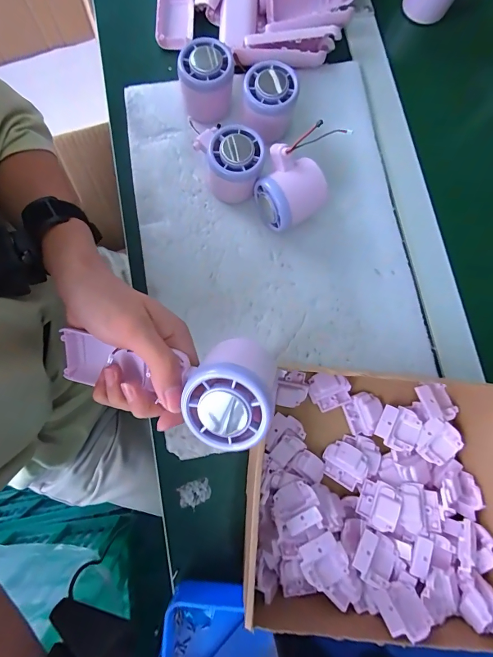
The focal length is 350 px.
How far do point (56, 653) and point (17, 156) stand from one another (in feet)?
1.262

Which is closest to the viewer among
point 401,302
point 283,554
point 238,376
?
point 238,376

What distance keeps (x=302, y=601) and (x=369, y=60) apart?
0.563m

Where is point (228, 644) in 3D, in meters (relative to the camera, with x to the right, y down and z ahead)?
(-0.018, 0.261, 0.303)

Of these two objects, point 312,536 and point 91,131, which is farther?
point 91,131

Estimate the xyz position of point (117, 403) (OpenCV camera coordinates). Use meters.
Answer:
(-0.094, 0.053, 0.244)

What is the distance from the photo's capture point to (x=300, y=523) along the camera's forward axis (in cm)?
30.6

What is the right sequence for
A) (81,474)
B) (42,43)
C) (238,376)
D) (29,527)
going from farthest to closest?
(42,43), (29,527), (81,474), (238,376)

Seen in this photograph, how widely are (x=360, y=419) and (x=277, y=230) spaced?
0.661 ft

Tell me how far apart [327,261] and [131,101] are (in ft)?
0.959

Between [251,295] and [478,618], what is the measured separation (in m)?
0.310

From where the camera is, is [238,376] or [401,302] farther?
[401,302]

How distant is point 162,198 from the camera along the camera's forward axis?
361 millimetres

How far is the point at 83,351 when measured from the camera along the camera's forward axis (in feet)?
0.858

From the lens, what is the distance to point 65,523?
628mm

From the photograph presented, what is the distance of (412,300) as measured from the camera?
1.230ft

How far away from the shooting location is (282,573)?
304 millimetres

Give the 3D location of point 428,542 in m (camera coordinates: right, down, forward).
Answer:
(0.146, 0.173, 0.309)

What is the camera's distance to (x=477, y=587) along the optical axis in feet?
0.971

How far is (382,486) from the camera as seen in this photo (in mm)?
325

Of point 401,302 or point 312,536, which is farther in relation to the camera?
point 401,302

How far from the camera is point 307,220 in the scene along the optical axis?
0.359 m

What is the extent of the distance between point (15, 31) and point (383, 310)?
0.949 m
